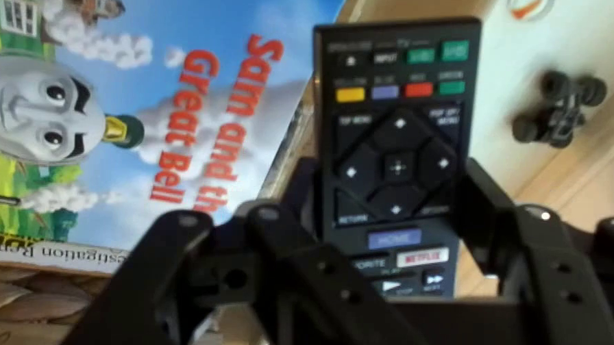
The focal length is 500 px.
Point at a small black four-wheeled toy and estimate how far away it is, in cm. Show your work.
Pixel: (561, 107)
Endpoints: (536, 142), (581, 75)
Span in the image = √((581 − 536)² + (142 − 75)²) = 81 px
True span ≈ 3.5 cm
Distance from the camera = focal length × true span ÷ span in the image = 500 × 3.5 ÷ 81 = 21.6 cm
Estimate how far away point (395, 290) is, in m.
0.158
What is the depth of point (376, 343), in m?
0.074
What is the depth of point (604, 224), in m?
0.118
